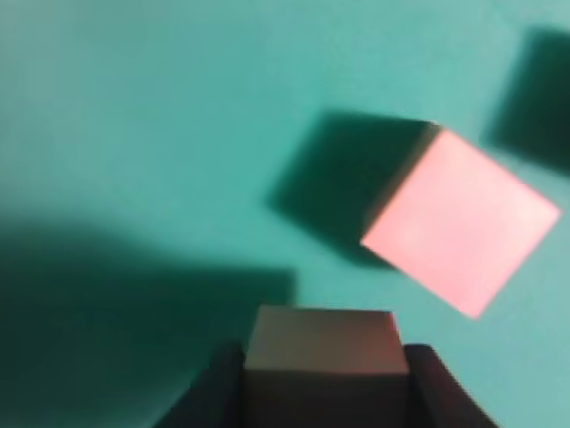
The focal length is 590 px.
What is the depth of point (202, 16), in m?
0.152
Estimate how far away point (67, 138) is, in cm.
16.0
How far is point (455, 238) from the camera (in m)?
0.124
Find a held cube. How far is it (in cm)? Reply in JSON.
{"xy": [321, 416], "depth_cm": 10.5}
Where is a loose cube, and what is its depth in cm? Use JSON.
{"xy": [461, 220], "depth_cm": 12.3}
